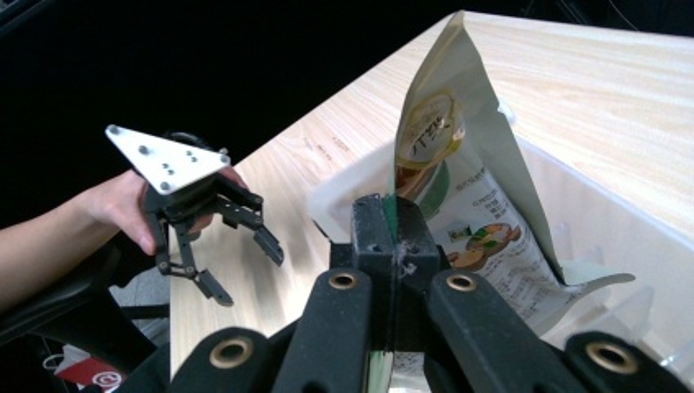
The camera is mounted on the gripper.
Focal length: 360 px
### what is distance of pixel (149,287) to the camera
152.4 cm or so.

### Compute the depth of pixel (691,231) in camera coordinates.
About 23.6 cm from the camera.

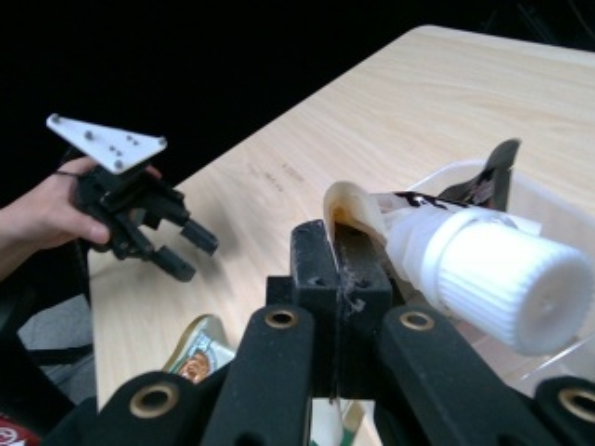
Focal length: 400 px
### what is distance of pixel (408,45) to the camera
60.1 cm or so.

### Compute the depth of pixel (549,71) in camera coordinates.
About 43.6 cm from the camera.

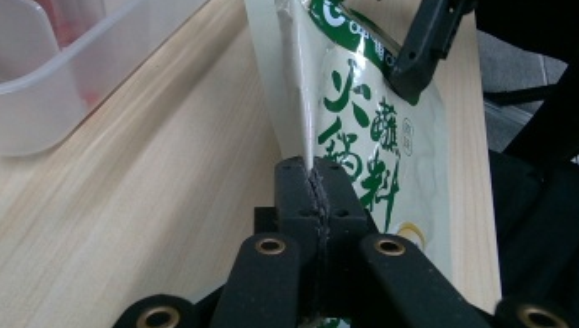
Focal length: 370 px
### what is distance of pixel (175,64) to the camera
20.1 cm or so.

### Compute the depth of pixel (280,320) in camera coordinates.
About 5.3 cm from the camera.

